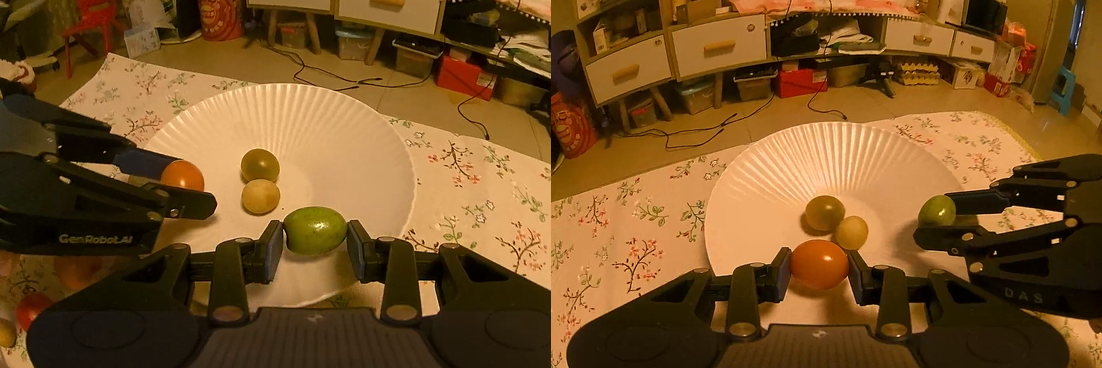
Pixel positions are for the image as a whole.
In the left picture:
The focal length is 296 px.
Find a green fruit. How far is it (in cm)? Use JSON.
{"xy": [315, 235], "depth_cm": 11.8}
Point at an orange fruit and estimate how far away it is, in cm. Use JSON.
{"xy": [183, 175], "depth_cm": 14.6}
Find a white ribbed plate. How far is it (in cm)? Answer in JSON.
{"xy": [337, 123], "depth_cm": 20.6}
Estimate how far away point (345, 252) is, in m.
0.133
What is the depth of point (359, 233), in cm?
11.0
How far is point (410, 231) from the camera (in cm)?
16.8
